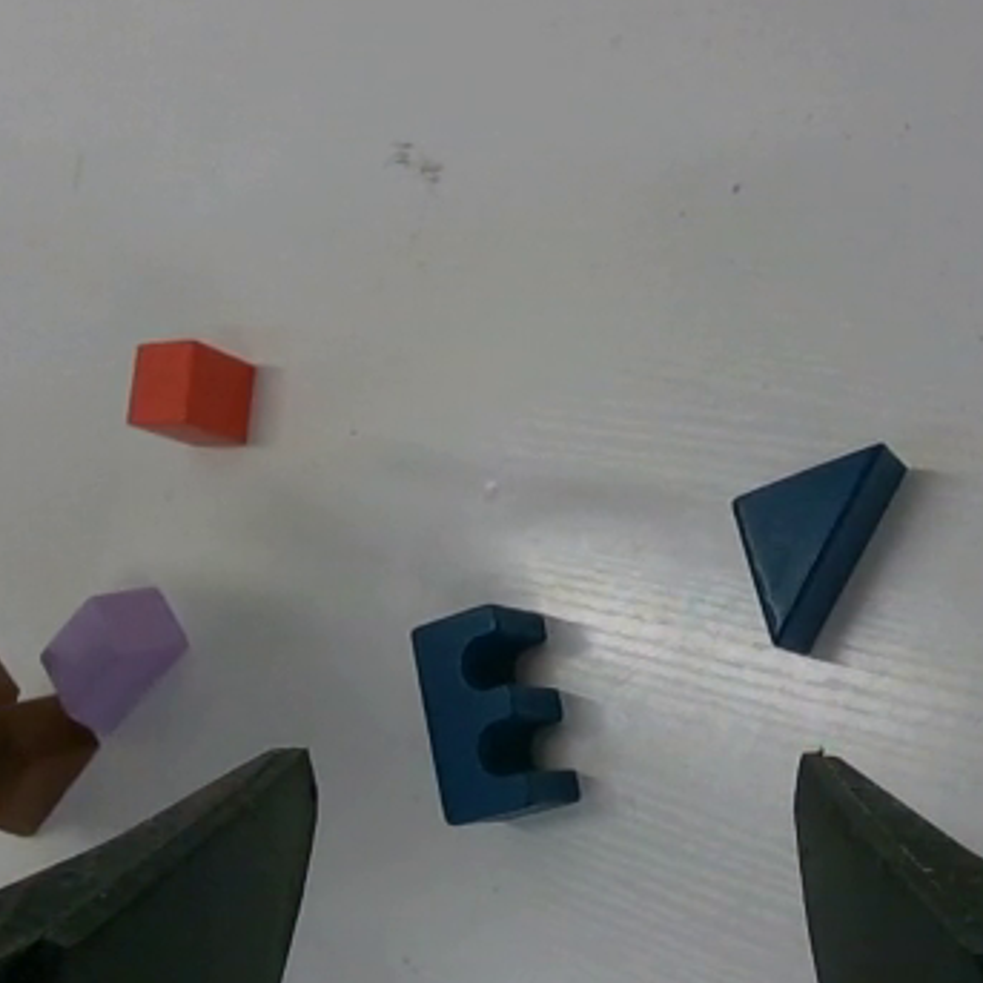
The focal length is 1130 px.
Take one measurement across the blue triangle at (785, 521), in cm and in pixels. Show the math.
Physical size ≈ 3.7 cm
Opposite edges: (739, 497), (858, 560)
Size in the image = √((858 - 739)² + (560 - 497)²) = 135 px
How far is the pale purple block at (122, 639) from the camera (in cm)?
39.2
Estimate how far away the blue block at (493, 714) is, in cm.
31.9
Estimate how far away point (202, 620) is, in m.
0.41
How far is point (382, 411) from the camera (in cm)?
38.0
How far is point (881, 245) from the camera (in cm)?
30.7
